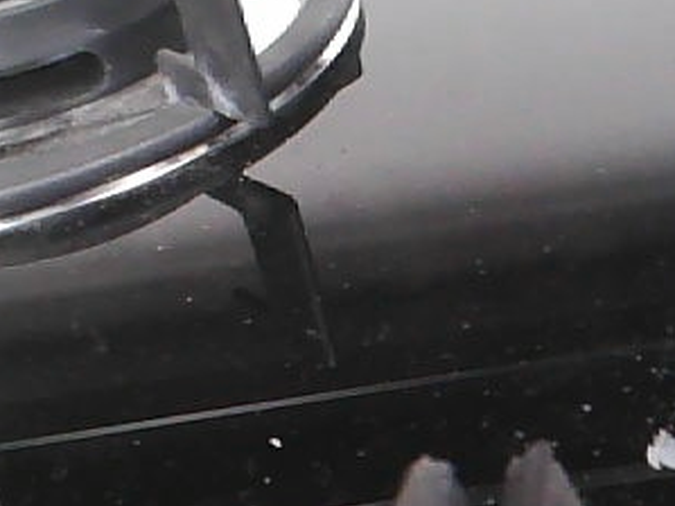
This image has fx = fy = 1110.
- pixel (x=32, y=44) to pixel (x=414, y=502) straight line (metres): 0.221
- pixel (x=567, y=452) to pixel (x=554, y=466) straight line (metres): 0.061
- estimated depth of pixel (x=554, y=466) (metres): 0.109
